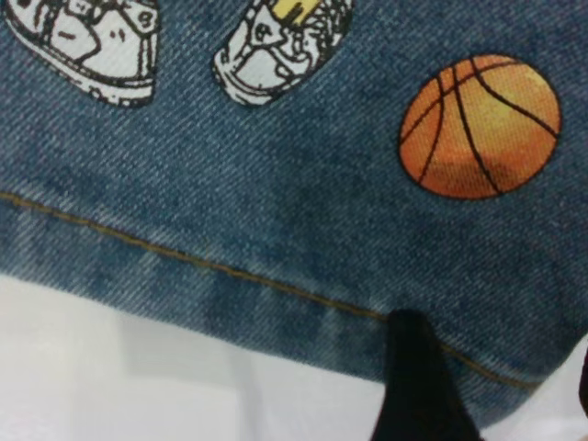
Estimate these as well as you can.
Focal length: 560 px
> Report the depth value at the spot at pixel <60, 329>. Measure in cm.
about 12.7 centimetres
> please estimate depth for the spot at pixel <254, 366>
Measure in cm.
about 13.7 centimetres
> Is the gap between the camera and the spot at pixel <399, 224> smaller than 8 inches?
yes
